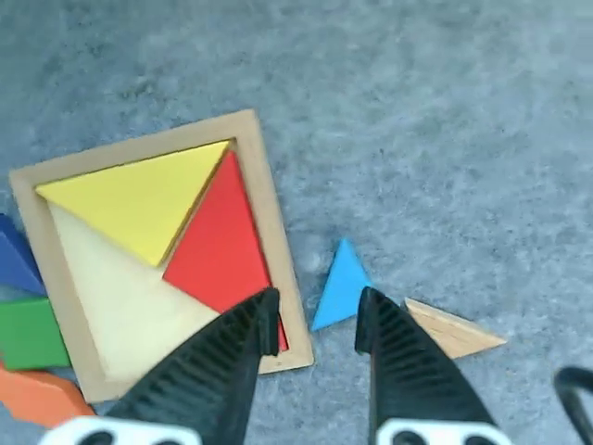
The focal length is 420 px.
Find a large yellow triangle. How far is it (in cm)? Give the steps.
Location: (139, 203)
Endpoints: (131, 163), (155, 265)
Apparent size = sqrt((155 - 131)^2 + (265 - 163)^2) = 105 px
Real size ≈ 4.8 cm
Depth = focal length * real size / apparent size = 420 * 4.8 / 105 = 19.2 cm
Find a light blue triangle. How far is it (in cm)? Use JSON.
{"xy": [346, 280], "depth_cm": 18.8}
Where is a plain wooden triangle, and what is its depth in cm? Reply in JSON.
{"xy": [460, 337], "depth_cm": 18.8}
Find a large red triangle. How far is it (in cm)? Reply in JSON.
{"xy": [217, 264], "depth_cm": 19.6}
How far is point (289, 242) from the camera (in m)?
0.197
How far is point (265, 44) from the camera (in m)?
0.184
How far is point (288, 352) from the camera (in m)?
0.199
